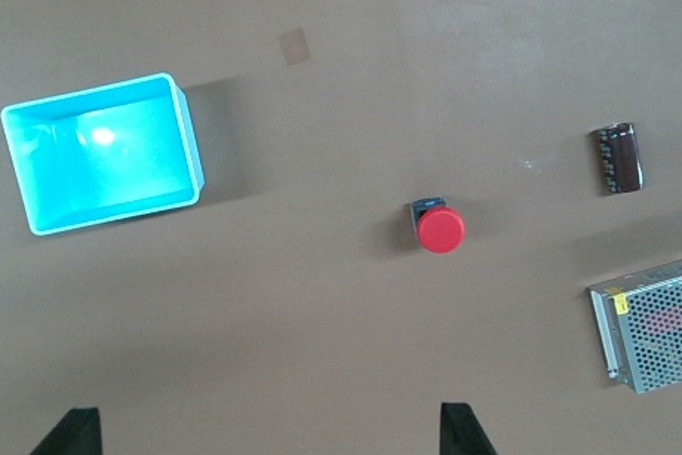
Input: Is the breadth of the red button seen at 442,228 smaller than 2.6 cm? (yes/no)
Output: no
